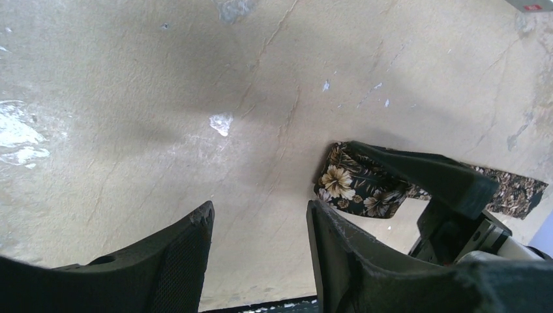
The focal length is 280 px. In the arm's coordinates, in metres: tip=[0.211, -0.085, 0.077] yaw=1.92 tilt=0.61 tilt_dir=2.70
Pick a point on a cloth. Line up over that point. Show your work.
Cloth: at (360, 189)
Where the gripper would land: (227, 159)
Offset right in the image ≈ 0.093 m
Offset up in the image ≈ -0.028 m
Image right, in the arm's axes = (cos(yaw), sin(yaw)) = (cos(1.92), sin(1.92)) = (-0.342, 0.940)
Image up, in the arm's axes = (-sin(yaw), cos(yaw)) = (-0.940, -0.342)
Move = offset right × image right + offset up × image up = 0.093 × (-0.342, 0.940) + (-0.028) × (-0.940, -0.342) = (-0.005, 0.097) m
New position = tip + move = (0.211, -0.085) + (-0.005, 0.097) = (0.206, 0.012) m
Distance to move = √((-0.005)² + 0.097²) = 0.097 m
Already lined up (within 0.02 m)? 0.097 ≥ 0.02, so no
